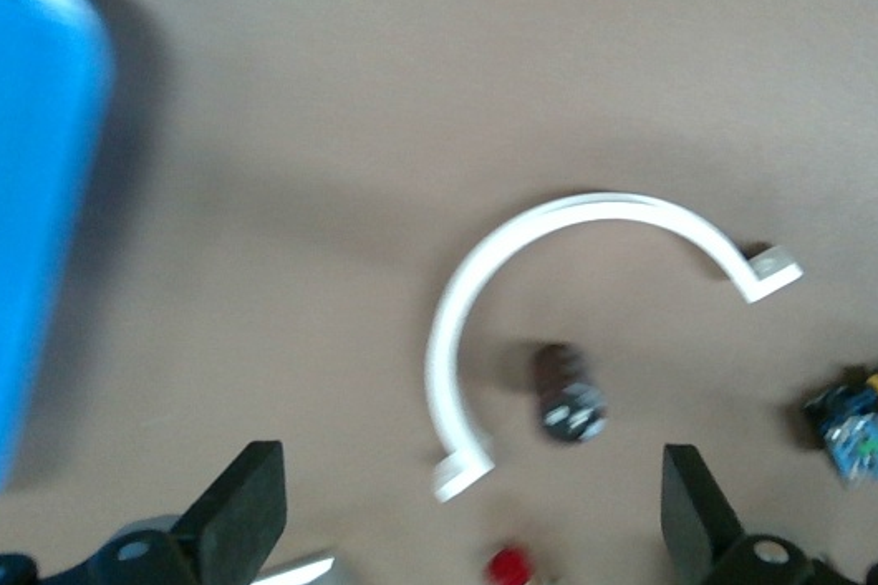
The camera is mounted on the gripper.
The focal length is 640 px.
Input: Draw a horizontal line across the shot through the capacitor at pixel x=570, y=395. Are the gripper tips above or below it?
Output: The gripper tips appear below the capacitor at pixel x=570, y=395 in the shot.
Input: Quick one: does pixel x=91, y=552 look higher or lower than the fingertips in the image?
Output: In the image, pixel x=91, y=552 appears lower than the fingertips.
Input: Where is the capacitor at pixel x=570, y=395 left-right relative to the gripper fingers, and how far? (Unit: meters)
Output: For the capacitor at pixel x=570, y=395: 0.034 m to the right.
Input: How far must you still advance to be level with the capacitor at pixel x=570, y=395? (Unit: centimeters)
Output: 11.0 cm ahead.
